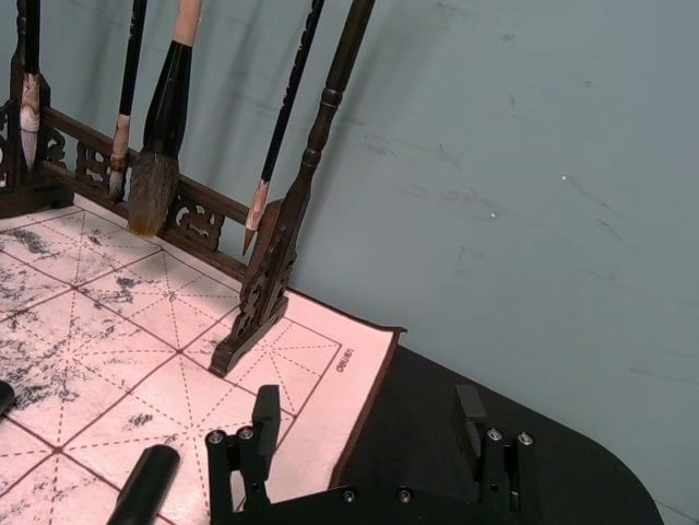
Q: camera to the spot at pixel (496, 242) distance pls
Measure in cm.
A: 36.9 cm
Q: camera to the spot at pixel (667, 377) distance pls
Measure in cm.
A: 36.7 cm
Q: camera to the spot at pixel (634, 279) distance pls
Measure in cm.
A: 34.8 cm
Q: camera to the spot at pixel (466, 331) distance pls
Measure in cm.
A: 40.5 cm
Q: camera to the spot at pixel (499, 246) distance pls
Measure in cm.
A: 37.0 cm
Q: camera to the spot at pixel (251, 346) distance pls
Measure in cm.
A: 33.1 cm
